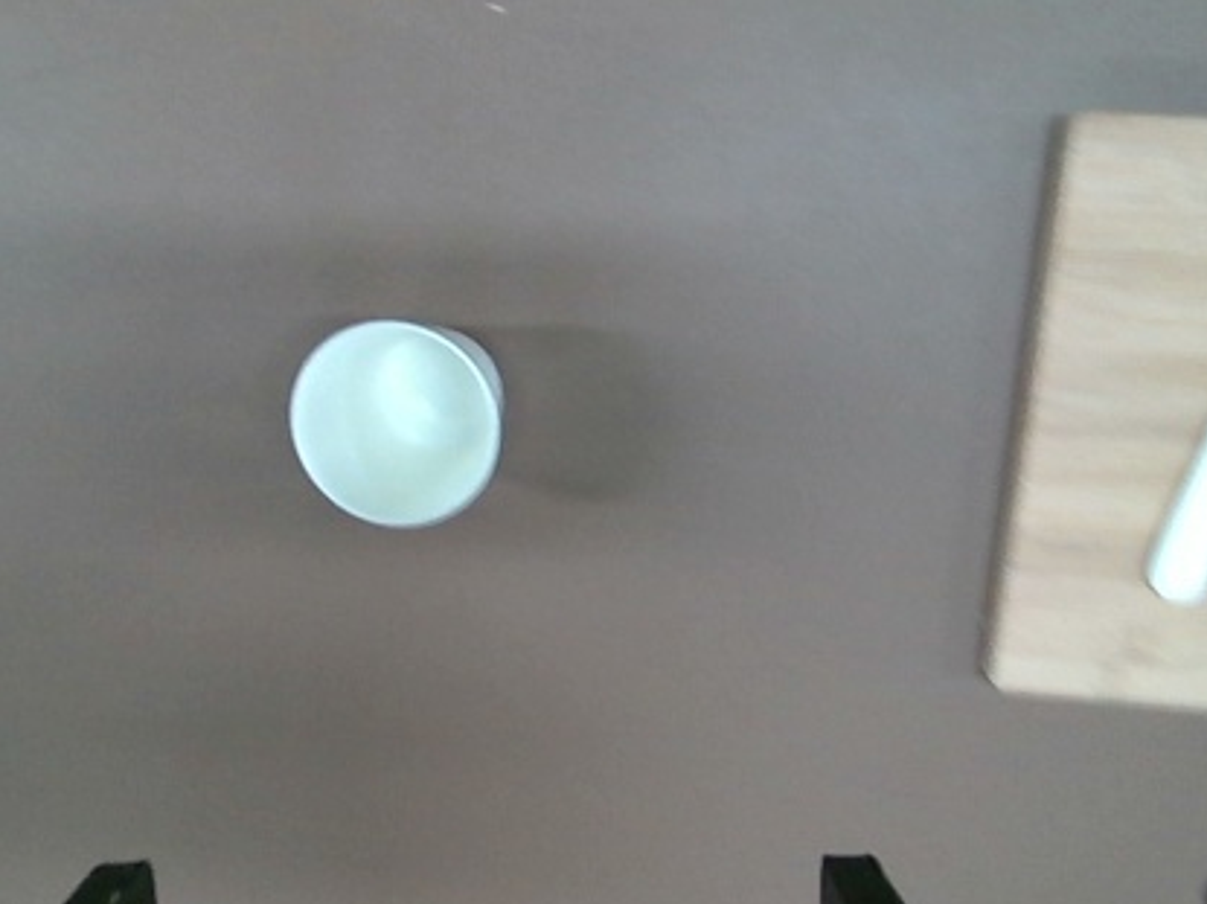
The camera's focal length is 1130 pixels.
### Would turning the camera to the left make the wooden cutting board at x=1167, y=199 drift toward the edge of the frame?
yes

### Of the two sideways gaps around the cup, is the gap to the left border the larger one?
no

